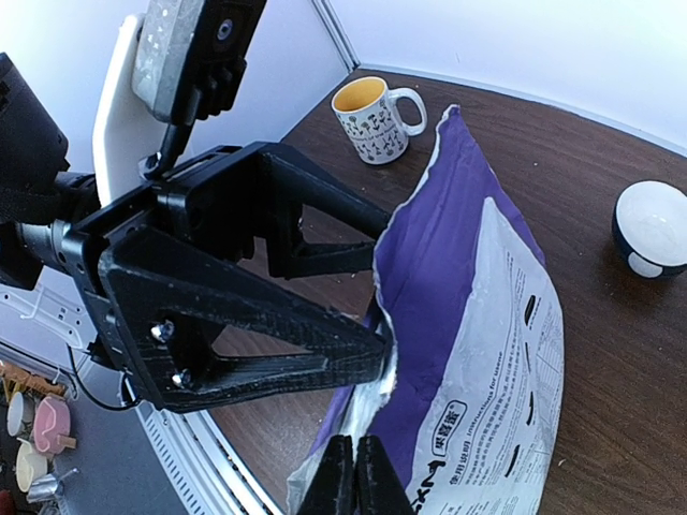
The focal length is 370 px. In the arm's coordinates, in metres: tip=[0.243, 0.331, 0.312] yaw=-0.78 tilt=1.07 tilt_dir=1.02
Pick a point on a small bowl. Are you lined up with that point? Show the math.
Small bowl: pixel (649, 214)
Going straight down, the gripper lands at: (466, 463)
Gap right in the picture ≈ 0.273 m
Gap up in the picture ≈ 0.217 m
Picture right, in the arm's axes = (cos(yaw), sin(yaw)) = (cos(-0.78), sin(-0.78)) = (0.711, -0.703)
Picture up, in the arm's axes = (-sin(yaw), cos(yaw)) = (0.703, 0.711)
Move = gap right · picture right + gap up · picture up = 0.273 · (0.711, -0.703) + 0.217 · (0.703, 0.711) = (0.347, -0.038) m
Goal = tip + move = (0.243, 0.331) + (0.347, -0.038) = (0.590, 0.293) m
Distance to move = √(0.347² + (-0.038)²) = 0.349 m
Lined up (within 0.02 m)? 0.349 ≥ 0.02, so no
